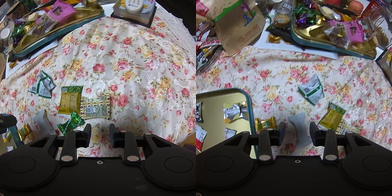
(1) Estimate how far from the lens the floral tablecloth near <281, 72> is. A rough figure will do.
Solution: 28 cm or so.
(2) Depth check: which is nearer the camera, pixel <290, 93> or pixel <289, 190>?
Solution: Pixel <289, 190> is the nearer one.
(3) What's the depth to pixel <294, 75>? A rough figure will do.
Solution: Looks like 28 cm.
(4) please estimate depth for pixel <345, 59>
A rough figure will do.
Solution: I'd estimate 28 cm.
(5) Could you figure out which of pixel <334, 153> and pixel <213, 75> is farther away?
Solution: That would be pixel <213, 75>.
(6) Find the depth of pixel <280, 91>. A rough figure will do.
Solution: Somewhere near 27 cm.
